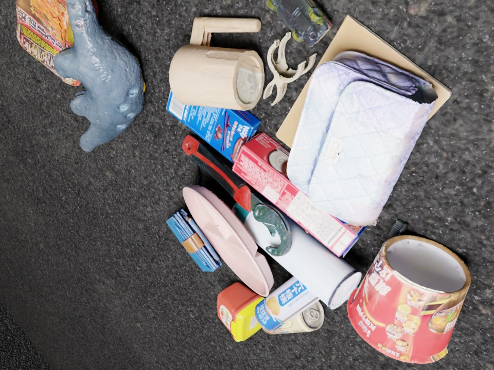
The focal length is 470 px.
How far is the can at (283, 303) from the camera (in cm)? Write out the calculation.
Edge pixels: (257, 321), (306, 287)
Real size ≈ 9.6 cm
Size in pixels = √((306 - 257)² + (321 - 287)²) = 60 px
Distance = focal length · real size / size in pixels = 470 · 9.6 / 60 = 75.2 cm
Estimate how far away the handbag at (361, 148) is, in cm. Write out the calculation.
Edge pixels: (387, 62), (315, 205)
Real size ≈ 19.2 cm
Size in pixels = √((387 - 315)² + (205 - 62)²) = 160 px
Distance = focal length · real size / size in pixels = 470 · 19.2 / 160 = 56.4 cm
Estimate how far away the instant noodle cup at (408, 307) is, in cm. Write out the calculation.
Edge pixels: (428, 239), (389, 357)
Real size ≈ 15.9 cm
Size in pixels = √((428 - 389)² + (357 - 239)²) = 124 px
Distance = focal length · real size / size in pixels = 470 · 15.9 / 124 = 60.3 cm
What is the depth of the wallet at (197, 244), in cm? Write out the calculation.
Edge pixels: (174, 213), (214, 270)
Real size ≈ 13.7 cm
Size in pixels = √((214 - 174)² + (270 - 213)²) = 70 px
Distance = focal length · real size / size in pixels = 470 · 13.7 / 70 = 92.0 cm
